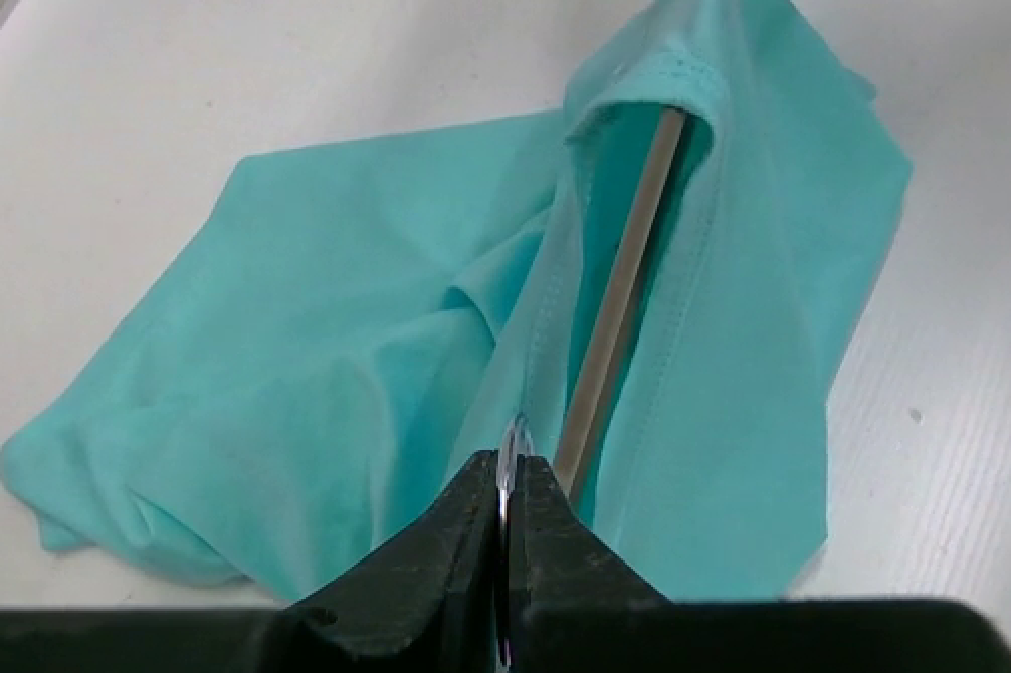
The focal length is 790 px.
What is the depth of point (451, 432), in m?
0.36
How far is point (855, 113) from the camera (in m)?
0.38
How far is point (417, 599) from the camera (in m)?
0.08
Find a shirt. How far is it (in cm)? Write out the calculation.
Pixel: (350, 334)
Opposite edges: (160, 569), (908, 160)
Size in the image = sqrt((908 - 160)^2 + (569 - 160)^2) = 853 px
True size: about 41.5 cm
Depth = focal length * true size / size in the image = 790 * 41.5 / 853 = 38.4 cm
